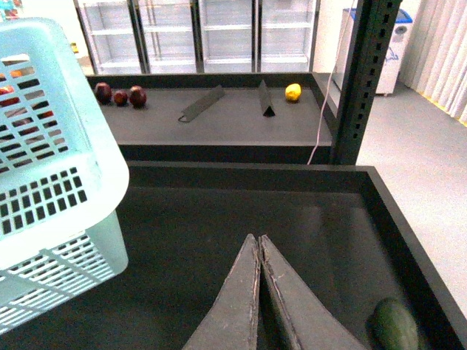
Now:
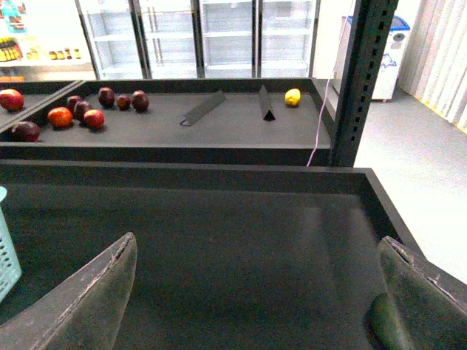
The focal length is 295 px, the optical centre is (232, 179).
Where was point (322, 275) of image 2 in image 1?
[324, 278]
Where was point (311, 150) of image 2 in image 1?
[312, 147]
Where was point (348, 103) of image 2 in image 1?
[350, 100]
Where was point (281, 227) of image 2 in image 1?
[282, 228]
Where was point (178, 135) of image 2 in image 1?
[177, 132]
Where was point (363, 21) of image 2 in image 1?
[367, 14]
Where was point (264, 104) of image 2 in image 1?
[264, 99]
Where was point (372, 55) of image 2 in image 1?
[376, 49]
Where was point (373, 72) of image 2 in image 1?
[377, 67]
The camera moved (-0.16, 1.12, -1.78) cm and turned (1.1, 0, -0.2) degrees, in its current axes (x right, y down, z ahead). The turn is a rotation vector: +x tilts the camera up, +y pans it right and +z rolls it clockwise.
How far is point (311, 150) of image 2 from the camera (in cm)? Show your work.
In image 1: (312, 147)
Lens distortion: small
Without the rotation = (312, 147) rotated by (-1.1, 0, 0.2) degrees = (312, 153)
Parallax in y = 153 − 150 = 3 px, too small to triangulate
Estimated depth ≈ 83.8 cm
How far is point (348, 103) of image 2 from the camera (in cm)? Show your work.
In image 1: (350, 100)
Lens distortion: small
Without the rotation = (350, 100) rotated by (-1.1, 0, 0.2) degrees = (350, 106)
Parallax in y = 106 − 103 = 3 px, too small to triangulate
Estimated depth ≈ 70.6 cm
